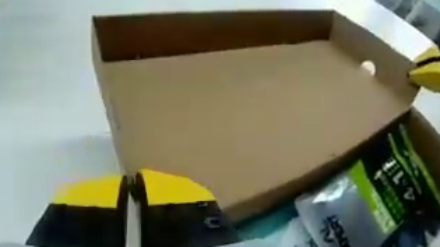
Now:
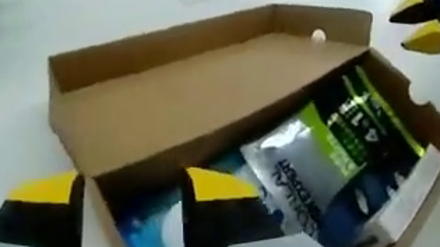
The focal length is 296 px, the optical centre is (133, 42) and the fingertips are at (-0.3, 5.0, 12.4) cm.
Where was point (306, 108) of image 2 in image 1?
[354, 166]
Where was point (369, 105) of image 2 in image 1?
[408, 164]
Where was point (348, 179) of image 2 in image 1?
[387, 235]
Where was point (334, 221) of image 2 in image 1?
out of view
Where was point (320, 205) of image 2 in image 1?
out of view
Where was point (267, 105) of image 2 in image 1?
[320, 158]
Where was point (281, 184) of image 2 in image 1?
[329, 241]
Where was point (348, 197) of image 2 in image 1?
out of view
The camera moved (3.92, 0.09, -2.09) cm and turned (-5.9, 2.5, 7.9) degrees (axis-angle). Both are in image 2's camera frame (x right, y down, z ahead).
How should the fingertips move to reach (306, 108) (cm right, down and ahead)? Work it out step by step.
Match in image 1: (354, 166)
Lens distortion: too large to triangulate
Depth by eye ≈ 21.3 cm
Right of the camera ≈ 14.5 cm
Down from the camera ≈ 5.5 cm
Offset = (right, down, depth) - fingertips = (14.5, 5.5, 21.3) - (-0.3, 5.0, 12.4) = (14.8, 0.5, 8.9) cm
Would closing now pinch that exact spot? no
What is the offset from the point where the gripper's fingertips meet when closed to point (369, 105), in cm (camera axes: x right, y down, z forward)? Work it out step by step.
Match in image 1: (408, 164)
Lens distortion: too large to triangulate
Depth by eye ≈ 20.4 cm
Right of the camera ≈ 21.8 cm
Down from the camera ≈ 5.8 cm
Offset = (right, down, depth) - fingertips = (21.8, 5.8, 20.4) - (-0.3, 5.0, 12.4) = (22.1, 0.8, 8.0) cm
Would closing now pinch that exact spot? no
